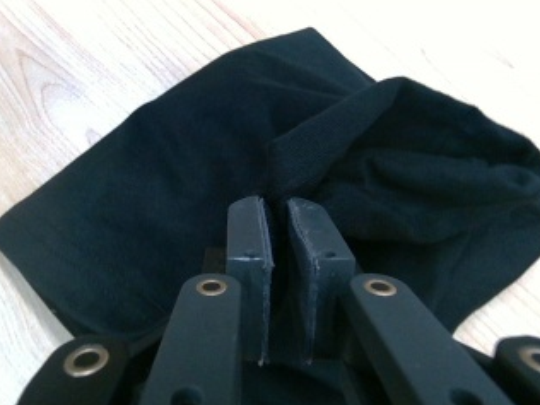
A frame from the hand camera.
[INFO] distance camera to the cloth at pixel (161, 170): 16.9 cm
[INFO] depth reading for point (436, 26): 30.4 cm
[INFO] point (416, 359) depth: 5.4 cm
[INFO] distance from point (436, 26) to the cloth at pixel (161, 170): 25.9 cm
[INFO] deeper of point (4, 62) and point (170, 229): Point (4, 62)
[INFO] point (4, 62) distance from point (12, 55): 0.7 cm
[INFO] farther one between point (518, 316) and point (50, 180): Point (518, 316)
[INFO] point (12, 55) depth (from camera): 21.4 cm
